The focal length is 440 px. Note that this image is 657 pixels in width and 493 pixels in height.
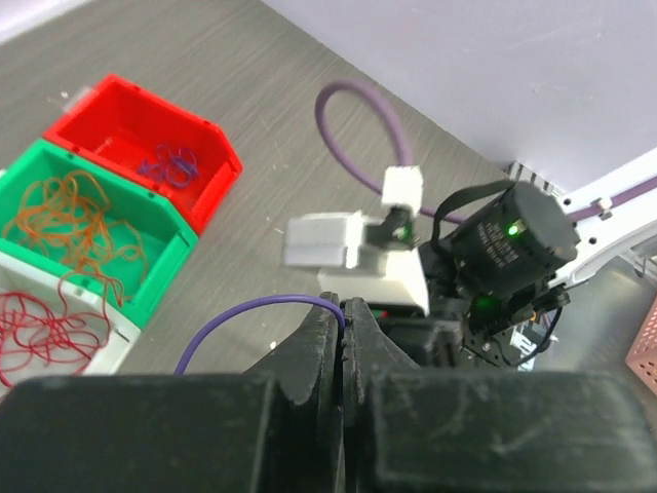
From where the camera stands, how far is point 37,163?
45.7 centimetres

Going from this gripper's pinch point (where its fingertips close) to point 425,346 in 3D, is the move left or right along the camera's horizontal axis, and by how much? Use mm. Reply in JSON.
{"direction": "right", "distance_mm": 40}

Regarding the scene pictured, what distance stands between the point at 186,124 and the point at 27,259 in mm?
233

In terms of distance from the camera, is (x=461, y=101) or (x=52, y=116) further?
(x=461, y=101)

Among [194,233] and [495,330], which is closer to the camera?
[495,330]

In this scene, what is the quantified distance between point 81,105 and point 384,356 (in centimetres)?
52.5

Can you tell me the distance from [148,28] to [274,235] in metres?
0.39

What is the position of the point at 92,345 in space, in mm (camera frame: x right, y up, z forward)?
(-235, -99, 450)

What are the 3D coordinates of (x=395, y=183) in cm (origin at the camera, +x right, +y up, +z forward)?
(3.1, 2.9, 20.1)

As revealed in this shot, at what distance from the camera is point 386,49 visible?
783 millimetres

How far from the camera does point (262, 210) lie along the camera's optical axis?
1.966 feet

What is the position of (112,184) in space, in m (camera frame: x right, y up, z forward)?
(-0.224, 0.065, 0.469)

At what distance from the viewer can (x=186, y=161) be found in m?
0.58

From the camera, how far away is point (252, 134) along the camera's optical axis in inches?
25.73

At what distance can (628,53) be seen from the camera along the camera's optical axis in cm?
61.6

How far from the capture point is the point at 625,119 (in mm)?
679

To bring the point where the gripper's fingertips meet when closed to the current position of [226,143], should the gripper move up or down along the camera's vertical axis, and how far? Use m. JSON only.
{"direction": "up", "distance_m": 0.146}

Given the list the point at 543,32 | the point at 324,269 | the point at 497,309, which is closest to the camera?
the point at 324,269

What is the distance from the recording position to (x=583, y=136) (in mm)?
731

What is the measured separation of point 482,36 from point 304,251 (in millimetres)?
645

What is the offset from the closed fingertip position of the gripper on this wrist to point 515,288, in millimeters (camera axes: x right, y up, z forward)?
(111, -7, 116)

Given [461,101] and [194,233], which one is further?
[461,101]

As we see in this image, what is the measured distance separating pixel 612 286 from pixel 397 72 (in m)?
0.54

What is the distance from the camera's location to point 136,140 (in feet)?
1.91

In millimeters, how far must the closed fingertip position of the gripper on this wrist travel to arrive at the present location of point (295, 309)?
405

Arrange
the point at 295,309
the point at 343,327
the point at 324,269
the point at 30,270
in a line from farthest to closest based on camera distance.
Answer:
the point at 295,309
the point at 30,270
the point at 324,269
the point at 343,327

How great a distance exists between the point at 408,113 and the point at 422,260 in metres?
0.56
